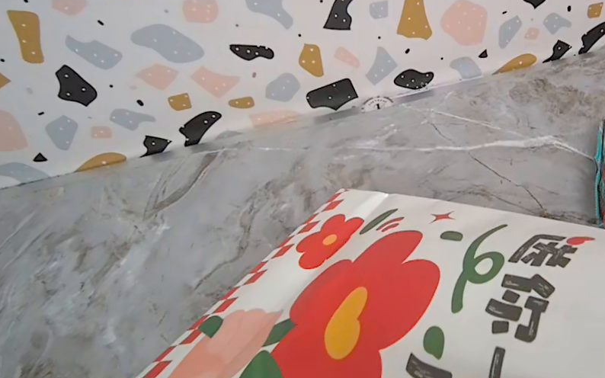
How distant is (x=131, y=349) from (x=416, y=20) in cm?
40.4

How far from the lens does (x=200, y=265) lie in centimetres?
50.6

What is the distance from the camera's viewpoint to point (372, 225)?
0.29 metres

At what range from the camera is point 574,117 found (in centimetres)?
50.7

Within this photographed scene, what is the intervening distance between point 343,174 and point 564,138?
238 mm

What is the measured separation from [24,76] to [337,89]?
296 mm

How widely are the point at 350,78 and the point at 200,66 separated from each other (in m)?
0.16

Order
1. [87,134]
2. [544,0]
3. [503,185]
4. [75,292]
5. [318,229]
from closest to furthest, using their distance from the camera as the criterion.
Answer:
[318,229] → [503,185] → [75,292] → [544,0] → [87,134]

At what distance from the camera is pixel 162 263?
0.52m

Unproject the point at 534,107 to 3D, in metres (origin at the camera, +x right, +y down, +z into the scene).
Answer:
(0.260, -0.085, 0.531)

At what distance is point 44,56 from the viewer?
0.57 metres

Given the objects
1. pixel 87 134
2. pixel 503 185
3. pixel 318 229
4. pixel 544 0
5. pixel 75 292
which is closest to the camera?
pixel 318 229

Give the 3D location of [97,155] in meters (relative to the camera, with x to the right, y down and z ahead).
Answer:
(-0.209, -0.036, 0.648)

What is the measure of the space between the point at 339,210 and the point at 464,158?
0.21 metres

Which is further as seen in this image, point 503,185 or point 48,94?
point 48,94

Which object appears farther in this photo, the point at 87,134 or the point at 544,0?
the point at 87,134

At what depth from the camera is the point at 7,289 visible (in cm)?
54.2

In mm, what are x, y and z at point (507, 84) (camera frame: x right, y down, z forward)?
(243, -117, 569)

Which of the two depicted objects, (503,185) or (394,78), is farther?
(394,78)

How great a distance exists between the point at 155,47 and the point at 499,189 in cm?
36.7

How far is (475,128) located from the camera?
0.53 metres

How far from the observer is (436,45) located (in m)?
0.59

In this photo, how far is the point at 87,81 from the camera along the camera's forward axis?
588 millimetres
